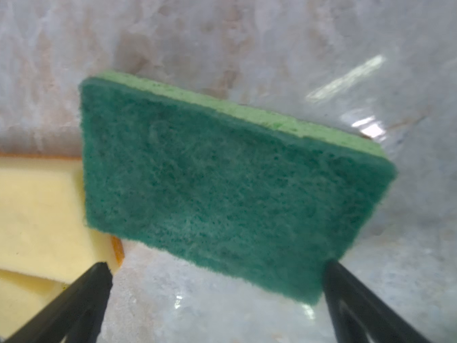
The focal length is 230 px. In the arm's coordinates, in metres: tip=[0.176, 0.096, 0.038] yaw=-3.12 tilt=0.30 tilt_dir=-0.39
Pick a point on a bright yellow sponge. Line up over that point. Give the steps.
Bright yellow sponge: at (7, 203)
Where the gripper would land: (218, 260)
Offset right in the image: about -0.119 m
Offset up in the image: about 0.009 m
Image right, in the arm's axes = (cos(yaw), sin(yaw)) = (cos(-3.12), sin(-3.12)) = (-1.000, -0.022)
Image up, in the arm's axes = (-sin(yaw), cos(yaw)) = (0.022, -1.000)
Move = offset right * image right + offset up * image up = -0.119 * (-1.000, -0.022) + 0.009 * (0.022, -1.000) = (0.119, -0.006) m
Goal = tip + move = (0.176, 0.096) + (0.119, -0.006) = (0.295, 0.090) m
Length of the move = sqrt(0.119^2 + (-0.006)^2) = 0.119 m
Lined up to begin with (within 0.02 m)? 0.119 >= 0.02, so no
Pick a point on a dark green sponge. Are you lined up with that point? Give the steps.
Dark green sponge: at (243, 188)
Where the gripper would land: (218, 260)
Offset right in the image: about 0.010 m
Offset up in the image: about 0.036 m
Image right, in the arm's axes = (cos(yaw), sin(yaw)) = (cos(-3.12), sin(-3.12)) = (-1.000, -0.022)
Image up, in the arm's axes = (-sin(yaw), cos(yaw)) = (0.022, -1.000)
Move = offset right * image right + offset up * image up = 0.010 * (-1.000, -0.022) + 0.036 * (0.022, -1.000) = (-0.009, -0.036) m
Goal = tip + move = (0.176, 0.096) + (-0.009, -0.036) = (0.167, 0.060) m
Length of the move = sqrt((-0.009)^2 + (-0.036)^2) = 0.037 m
Lined up (within 0.02 m)? 0.037 >= 0.02, so no
